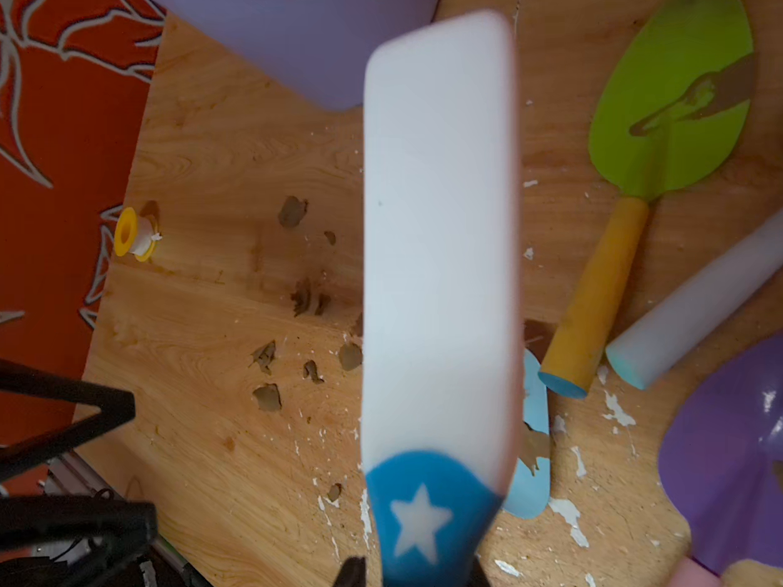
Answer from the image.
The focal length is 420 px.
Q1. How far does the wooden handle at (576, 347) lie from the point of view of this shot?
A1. 0.208 metres

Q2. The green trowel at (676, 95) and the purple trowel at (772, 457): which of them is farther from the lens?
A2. The green trowel

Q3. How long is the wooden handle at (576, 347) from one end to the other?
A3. 0.106 metres

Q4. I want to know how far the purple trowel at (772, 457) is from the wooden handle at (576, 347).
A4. 0.094 metres

